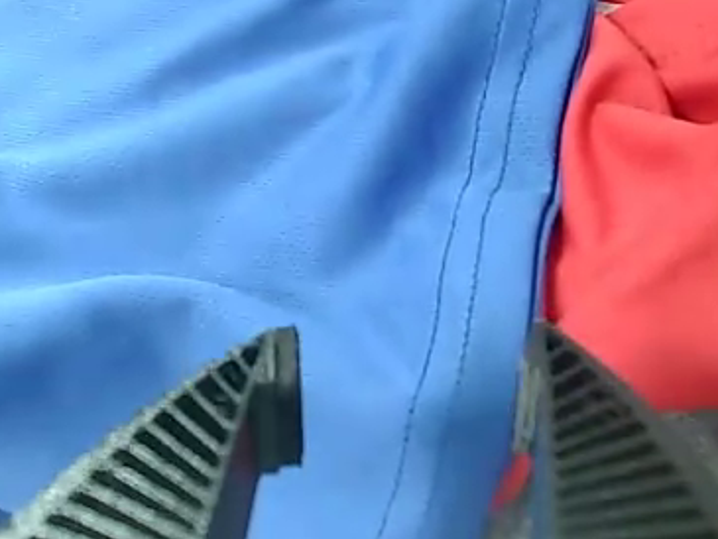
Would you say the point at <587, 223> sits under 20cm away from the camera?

Yes

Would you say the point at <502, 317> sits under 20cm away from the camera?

Yes

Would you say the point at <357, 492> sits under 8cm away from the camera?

No

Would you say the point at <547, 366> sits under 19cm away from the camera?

Yes

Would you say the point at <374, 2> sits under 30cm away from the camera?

Yes

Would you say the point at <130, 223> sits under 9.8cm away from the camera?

No

